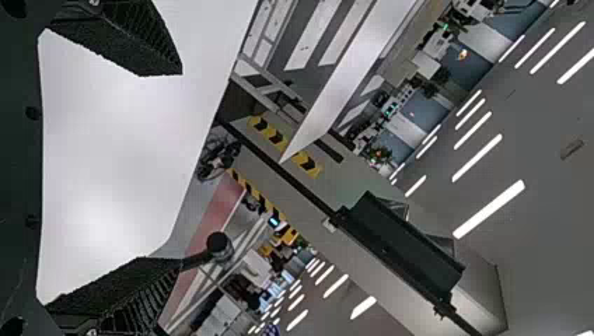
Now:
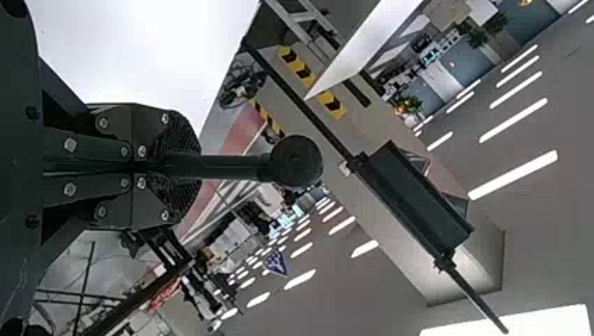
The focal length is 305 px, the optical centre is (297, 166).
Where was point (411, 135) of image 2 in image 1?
[387, 183]
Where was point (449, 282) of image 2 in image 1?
[452, 328]
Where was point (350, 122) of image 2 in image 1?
[327, 179]
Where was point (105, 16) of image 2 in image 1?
[90, 111]
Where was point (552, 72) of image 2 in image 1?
[500, 111]
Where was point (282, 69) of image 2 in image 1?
[255, 137]
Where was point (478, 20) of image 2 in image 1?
[426, 74]
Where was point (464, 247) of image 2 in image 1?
[460, 287]
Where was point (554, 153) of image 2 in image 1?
[520, 183]
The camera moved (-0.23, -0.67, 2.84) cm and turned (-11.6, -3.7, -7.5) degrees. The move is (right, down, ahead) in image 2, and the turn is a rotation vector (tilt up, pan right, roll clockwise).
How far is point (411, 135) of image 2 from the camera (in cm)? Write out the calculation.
In image 1: (387, 183)
Lens distortion: small
Without the rotation = (387, 183) rotated by (11.6, 3.7, 7.5) degrees = (410, 134)
Disparity in x = 410 - 411 = -1 px, too small to triangulate
Estimated depth ≈ 297.1 cm
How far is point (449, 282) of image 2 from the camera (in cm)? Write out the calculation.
In image 1: (452, 328)
Lens distortion: small
Without the rotation = (452, 328) rotated by (11.6, 3.7, 7.5) degrees = (445, 278)
Disparity in x = 445 - 449 = -4 px, too small to triangulate
Estimated depth ≈ 267.9 cm
